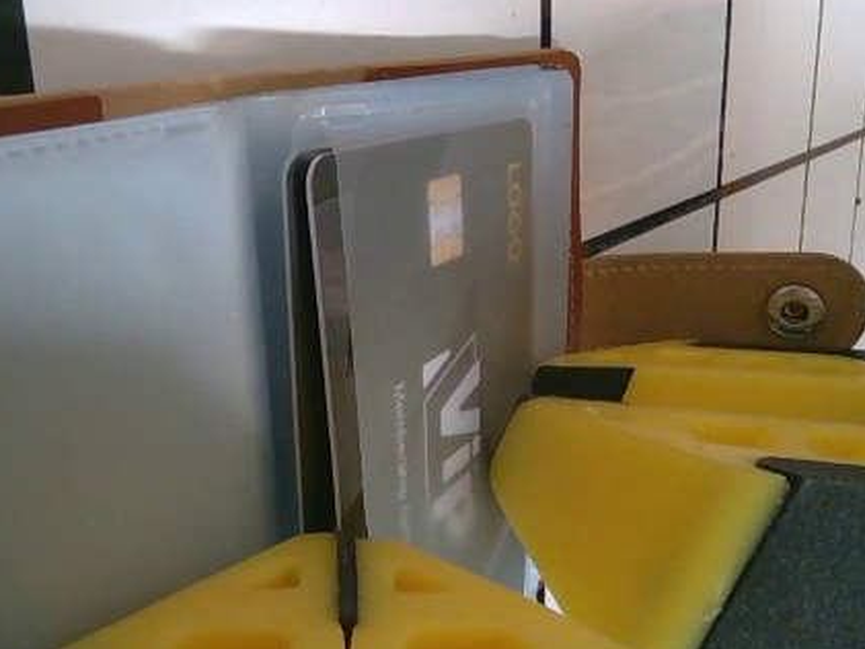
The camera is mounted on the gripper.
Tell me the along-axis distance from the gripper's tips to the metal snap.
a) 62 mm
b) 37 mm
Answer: a
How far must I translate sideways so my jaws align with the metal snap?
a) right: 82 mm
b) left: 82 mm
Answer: a
